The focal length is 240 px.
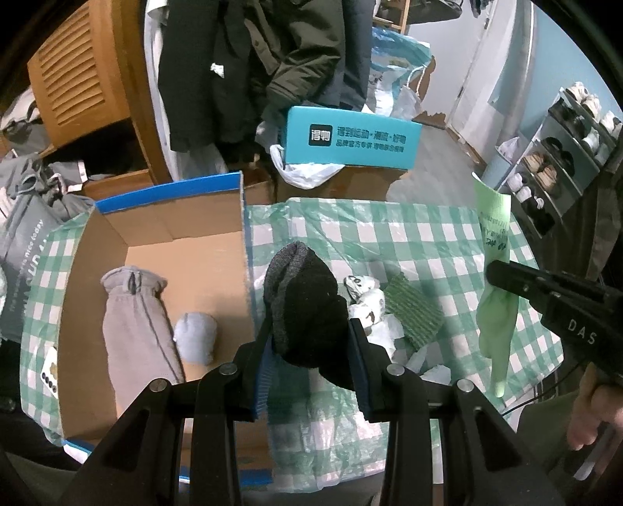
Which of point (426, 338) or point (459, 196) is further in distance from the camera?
point (459, 196)

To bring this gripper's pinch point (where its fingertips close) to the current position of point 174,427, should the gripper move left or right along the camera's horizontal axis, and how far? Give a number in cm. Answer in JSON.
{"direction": "left", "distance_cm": 4.4}

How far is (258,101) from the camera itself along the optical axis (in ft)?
1.615

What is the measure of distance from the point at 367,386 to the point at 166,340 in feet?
0.832

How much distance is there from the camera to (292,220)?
35.0 centimetres

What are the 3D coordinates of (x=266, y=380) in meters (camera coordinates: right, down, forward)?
(-0.017, 0.046, 0.084)

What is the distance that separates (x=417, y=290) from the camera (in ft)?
1.076

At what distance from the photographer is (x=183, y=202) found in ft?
0.892

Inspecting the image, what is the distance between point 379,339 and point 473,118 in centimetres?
189.6

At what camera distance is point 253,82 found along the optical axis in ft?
1.534

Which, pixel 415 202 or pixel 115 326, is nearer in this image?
pixel 115 326

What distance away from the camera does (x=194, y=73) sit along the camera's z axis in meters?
0.348

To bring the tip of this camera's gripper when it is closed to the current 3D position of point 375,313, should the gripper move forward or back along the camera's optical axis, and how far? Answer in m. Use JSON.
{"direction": "forward", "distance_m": 0.135}

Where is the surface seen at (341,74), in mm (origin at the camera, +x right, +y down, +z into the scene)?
(72, -434, 423)

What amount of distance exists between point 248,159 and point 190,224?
612 mm

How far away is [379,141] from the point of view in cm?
51.1

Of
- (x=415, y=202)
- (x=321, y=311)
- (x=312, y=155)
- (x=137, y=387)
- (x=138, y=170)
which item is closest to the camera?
(x=321, y=311)

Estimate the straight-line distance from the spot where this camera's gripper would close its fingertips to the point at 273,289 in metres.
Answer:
0.028

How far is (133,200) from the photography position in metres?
0.243

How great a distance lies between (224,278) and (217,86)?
0.450 m

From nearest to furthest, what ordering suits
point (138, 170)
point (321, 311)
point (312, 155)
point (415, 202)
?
point (321, 311) < point (312, 155) < point (138, 170) < point (415, 202)

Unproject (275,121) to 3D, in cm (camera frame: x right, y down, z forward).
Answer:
(-7.6, -30.9, 45.5)

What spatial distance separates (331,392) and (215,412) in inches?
8.65

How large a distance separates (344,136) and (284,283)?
1.585ft

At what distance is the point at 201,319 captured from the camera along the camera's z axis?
0.244 metres

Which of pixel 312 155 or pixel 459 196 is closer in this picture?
pixel 312 155

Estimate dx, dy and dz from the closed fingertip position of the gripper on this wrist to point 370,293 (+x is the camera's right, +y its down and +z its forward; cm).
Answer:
(7.4, 0.4, 15.6)
